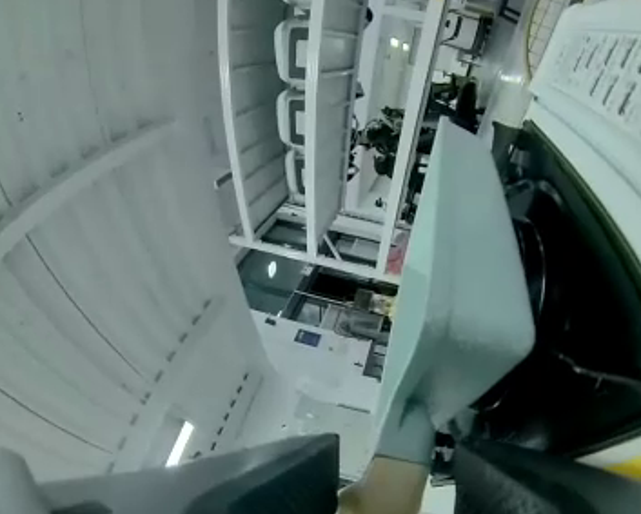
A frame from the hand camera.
Q1. Who is nearer to the camera, the spot at pixel column 358, row 398 or the spot at pixel column 226, row 324?
A1. The spot at pixel column 226, row 324.

Q2. If I'm looking through this camera, how far away is the spot at pixel column 207, row 329? In m, please.
A2. I'd estimate 3.06 metres.

Q3. distance from camera to the spot at pixel column 193, row 240? In m, please.
A3. 2.76 metres, roughly.

Q4. how far is it the spot at pixel column 358, row 398 to the spot at pixel column 333, row 326
In m, please.
A4. I get 1.60 metres.

